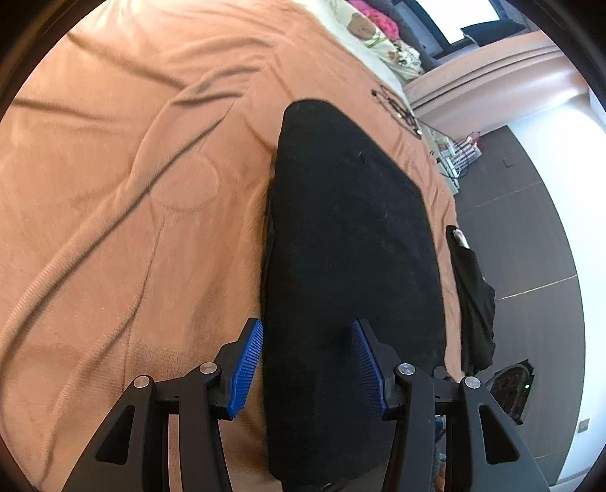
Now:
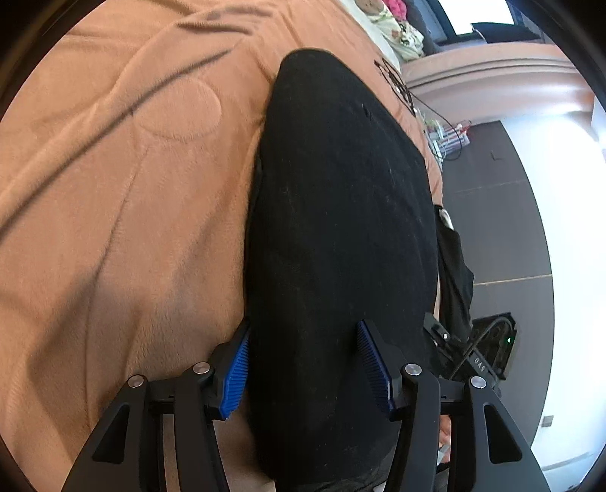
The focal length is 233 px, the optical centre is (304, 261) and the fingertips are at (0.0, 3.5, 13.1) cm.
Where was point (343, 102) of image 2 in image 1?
[339, 153]
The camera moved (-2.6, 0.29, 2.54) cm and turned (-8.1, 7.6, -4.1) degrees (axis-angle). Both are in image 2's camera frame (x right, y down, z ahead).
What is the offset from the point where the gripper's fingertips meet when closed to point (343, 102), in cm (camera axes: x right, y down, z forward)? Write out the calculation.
Same point in image 1: (339, 153)
Lens distortion: too large to triangulate
Estimated depth ~ 15.8 cm
Right of the camera ~ 3.3 cm
Down from the camera ~ -13.1 cm
Offset = (right, down, depth) - fingertips = (3.3, -13.1, 15.8) - (0.0, 3.5, 13.1) = (3.3, -16.6, 2.7) cm
Would the fingertips close on that exact spot? no
